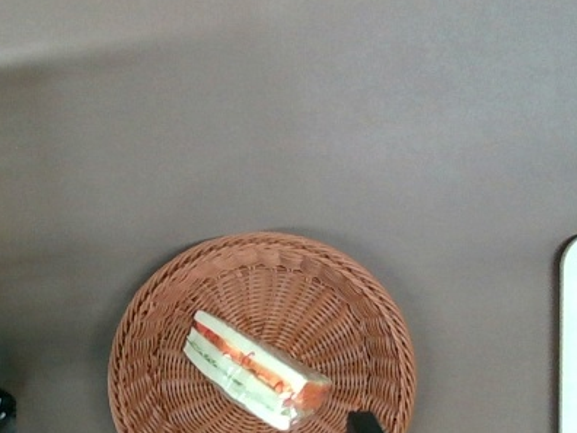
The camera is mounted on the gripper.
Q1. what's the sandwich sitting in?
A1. the sandwich is in a round brown woven basket.

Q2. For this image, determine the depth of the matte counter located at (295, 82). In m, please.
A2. Depth: 0.553 metres.

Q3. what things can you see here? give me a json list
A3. ["round woven basket", "wrapped sandwich", "grey surface", "white object at the right edge", "black gripper tips"]

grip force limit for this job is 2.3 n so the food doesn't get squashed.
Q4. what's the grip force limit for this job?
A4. the grip force limit is 2.3 n.

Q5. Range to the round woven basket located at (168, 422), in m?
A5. 0.569 metres.

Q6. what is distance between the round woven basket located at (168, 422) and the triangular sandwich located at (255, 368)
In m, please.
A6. approx 0.131 metres

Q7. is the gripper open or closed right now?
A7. the gripper looks open, with its two dark tips well apart at the bottom of the view.

